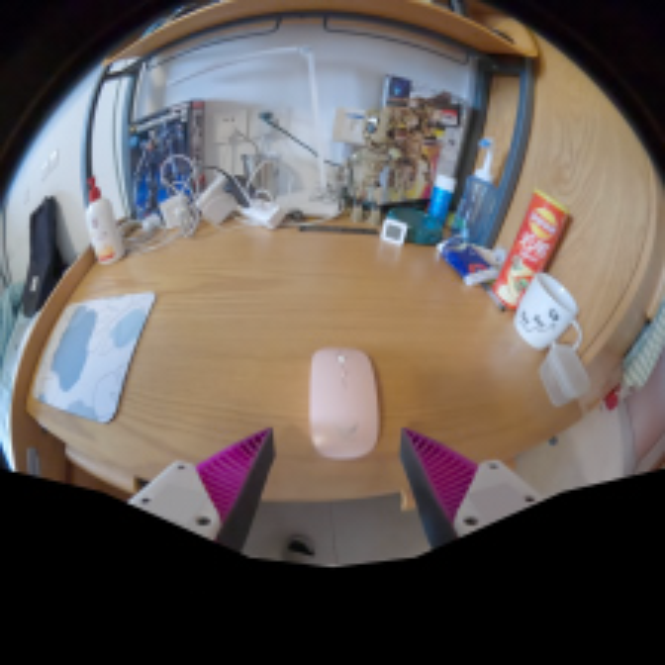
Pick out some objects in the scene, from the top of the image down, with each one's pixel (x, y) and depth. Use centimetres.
blue white bottle: [443, 191], 48.4 cm
white desk lamp: [313, 206], 52.1 cm
white power strip: [268, 215], 44.2 cm
small white digital clock: [393, 233], 46.0 cm
red chip canister: [521, 286], 33.7 cm
white mug: [547, 307], 26.7 cm
pink computer mouse: [342, 399], 22.5 cm

